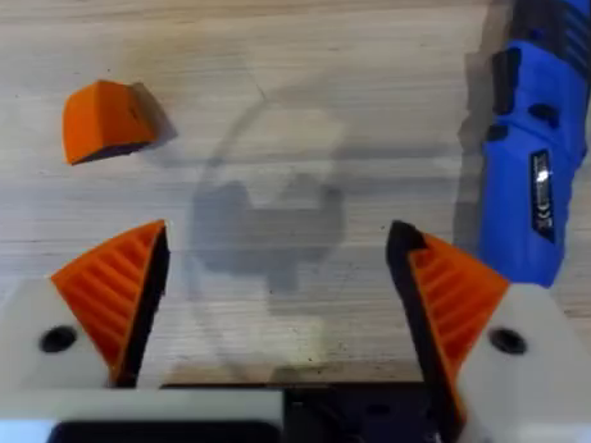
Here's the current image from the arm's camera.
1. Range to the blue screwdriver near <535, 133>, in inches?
10.1 inches
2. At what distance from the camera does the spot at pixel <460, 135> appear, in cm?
29.5 centimetres
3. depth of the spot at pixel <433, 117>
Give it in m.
0.293 metres
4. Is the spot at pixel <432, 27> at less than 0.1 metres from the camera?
no
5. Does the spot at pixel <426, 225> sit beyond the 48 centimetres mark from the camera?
no
